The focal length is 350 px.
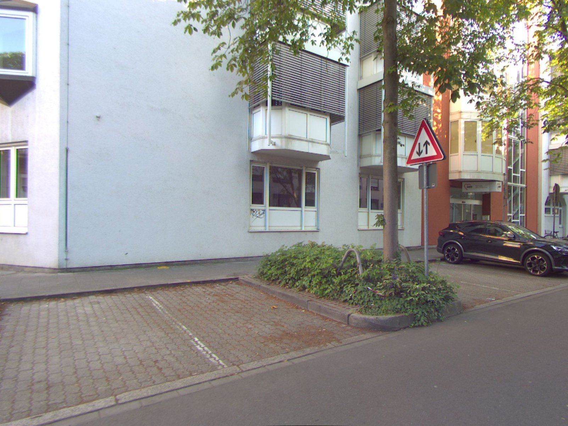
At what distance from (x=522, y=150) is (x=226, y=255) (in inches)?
853

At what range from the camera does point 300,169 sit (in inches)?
477

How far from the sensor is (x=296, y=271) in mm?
6913

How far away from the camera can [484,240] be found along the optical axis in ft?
36.0

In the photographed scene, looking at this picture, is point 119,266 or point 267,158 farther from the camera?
point 267,158

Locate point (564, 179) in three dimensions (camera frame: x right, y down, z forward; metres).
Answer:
(19.35, -2.25, 22.82)

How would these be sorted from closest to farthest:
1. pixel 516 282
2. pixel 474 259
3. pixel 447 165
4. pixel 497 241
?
1. pixel 516 282
2. pixel 497 241
3. pixel 474 259
4. pixel 447 165

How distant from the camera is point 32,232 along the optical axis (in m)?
8.60

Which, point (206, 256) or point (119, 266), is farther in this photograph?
point (206, 256)

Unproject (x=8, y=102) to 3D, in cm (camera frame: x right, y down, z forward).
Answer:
(-656, -255, 889)

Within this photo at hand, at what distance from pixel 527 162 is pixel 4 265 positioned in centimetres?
2713

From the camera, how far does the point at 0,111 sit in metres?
9.09

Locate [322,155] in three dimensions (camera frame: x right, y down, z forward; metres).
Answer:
(1.33, -1.87, 11.80)

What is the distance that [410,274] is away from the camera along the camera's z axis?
5851 millimetres

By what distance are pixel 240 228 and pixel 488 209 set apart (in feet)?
52.0

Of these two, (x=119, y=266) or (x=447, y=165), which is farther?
(x=447, y=165)

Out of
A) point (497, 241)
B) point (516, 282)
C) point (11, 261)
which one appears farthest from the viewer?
point (497, 241)

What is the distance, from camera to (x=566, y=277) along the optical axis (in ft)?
29.6

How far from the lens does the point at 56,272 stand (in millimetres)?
8145

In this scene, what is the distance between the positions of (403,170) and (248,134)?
7.50 m

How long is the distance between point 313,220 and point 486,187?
1073 centimetres

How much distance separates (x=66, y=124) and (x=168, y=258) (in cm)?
385

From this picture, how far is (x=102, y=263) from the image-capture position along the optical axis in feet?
29.0
